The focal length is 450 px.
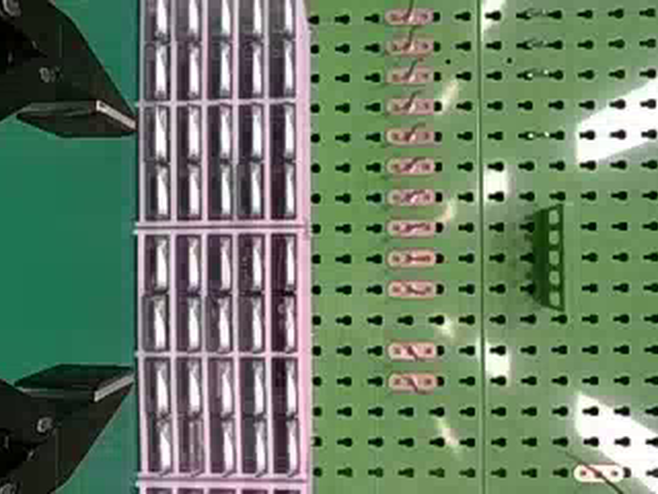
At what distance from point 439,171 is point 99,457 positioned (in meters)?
0.628

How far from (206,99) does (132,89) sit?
0.099m

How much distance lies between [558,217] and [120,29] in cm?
67.1

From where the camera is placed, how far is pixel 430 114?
0.726m

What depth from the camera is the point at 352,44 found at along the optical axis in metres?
0.734

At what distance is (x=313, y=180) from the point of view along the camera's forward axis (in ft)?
2.400

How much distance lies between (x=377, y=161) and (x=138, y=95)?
1.197 ft

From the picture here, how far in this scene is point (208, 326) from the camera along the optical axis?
1.892 feet

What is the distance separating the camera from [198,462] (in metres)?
0.579

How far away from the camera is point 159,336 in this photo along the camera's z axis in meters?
0.574

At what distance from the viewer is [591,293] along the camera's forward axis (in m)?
0.723

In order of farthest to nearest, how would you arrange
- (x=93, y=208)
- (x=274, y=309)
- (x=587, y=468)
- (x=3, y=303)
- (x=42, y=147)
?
(x=587, y=468)
(x=274, y=309)
(x=93, y=208)
(x=42, y=147)
(x=3, y=303)

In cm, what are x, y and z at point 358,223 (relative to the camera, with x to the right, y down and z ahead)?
(4.9, -3.8, 72.6)

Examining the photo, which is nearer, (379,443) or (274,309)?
(274,309)

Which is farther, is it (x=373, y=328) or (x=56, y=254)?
(x=373, y=328)

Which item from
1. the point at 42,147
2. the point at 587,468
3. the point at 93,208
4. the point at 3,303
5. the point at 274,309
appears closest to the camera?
the point at 3,303

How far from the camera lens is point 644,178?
711mm

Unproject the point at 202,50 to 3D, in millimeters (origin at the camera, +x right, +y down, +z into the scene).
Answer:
(-167, -259, 585)

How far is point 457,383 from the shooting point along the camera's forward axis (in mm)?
713

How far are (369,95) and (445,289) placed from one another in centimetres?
33.9

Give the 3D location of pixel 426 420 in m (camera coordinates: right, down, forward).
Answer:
(0.158, 0.281, 0.714)

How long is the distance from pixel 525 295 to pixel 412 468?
338 millimetres

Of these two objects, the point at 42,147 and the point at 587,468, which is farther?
the point at 587,468
